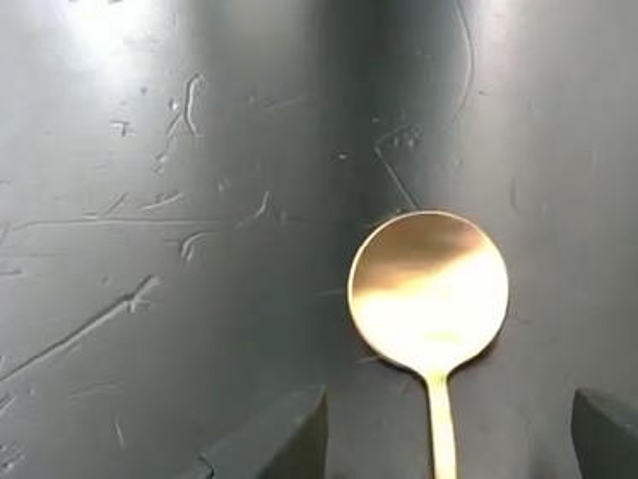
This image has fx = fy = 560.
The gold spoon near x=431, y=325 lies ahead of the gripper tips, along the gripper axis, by 1 in.
